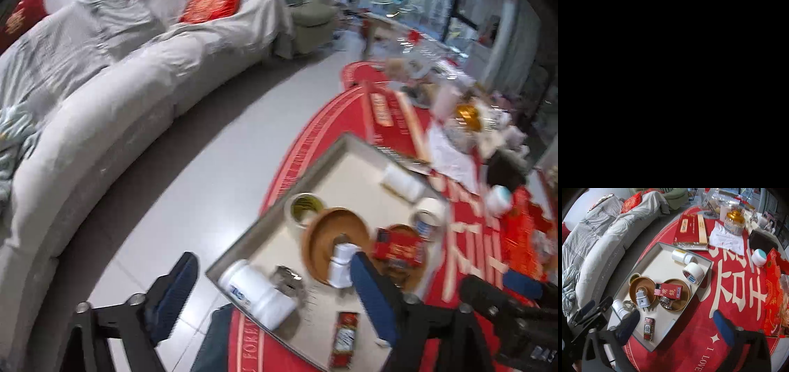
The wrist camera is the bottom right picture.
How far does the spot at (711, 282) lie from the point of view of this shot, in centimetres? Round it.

The camera is 23 centimetres from the spot at (711, 282).

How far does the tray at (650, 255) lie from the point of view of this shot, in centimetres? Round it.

The camera is 29 centimetres from the tray at (650, 255).

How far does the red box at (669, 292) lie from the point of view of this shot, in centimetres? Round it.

The camera is 20 centimetres from the red box at (669, 292).

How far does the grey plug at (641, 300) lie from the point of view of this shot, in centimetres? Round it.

The camera is 20 centimetres from the grey plug at (641, 300).

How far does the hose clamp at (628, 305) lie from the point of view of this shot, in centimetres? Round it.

The camera is 24 centimetres from the hose clamp at (628, 305).

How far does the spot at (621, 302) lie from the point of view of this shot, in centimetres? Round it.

The camera is 23 centimetres from the spot at (621, 302).

